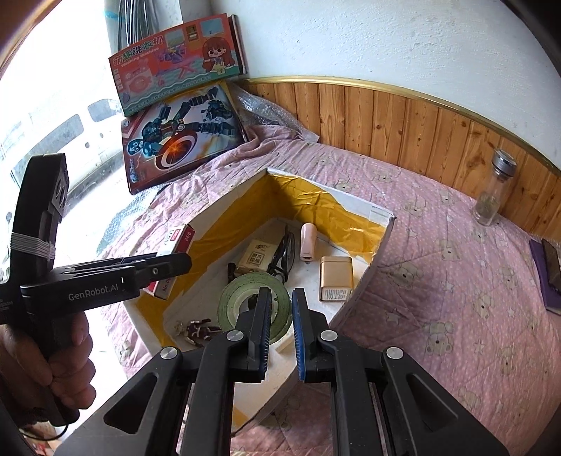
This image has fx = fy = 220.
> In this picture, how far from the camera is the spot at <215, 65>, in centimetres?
58.1 cm
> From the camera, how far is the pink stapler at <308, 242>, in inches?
13.6 in
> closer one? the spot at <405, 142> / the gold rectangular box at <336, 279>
The gold rectangular box at <336, 279>
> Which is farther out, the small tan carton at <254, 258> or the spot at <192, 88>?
The spot at <192, 88>
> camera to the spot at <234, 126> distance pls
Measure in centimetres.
64.3 cm
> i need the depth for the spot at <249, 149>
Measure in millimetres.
641 mm
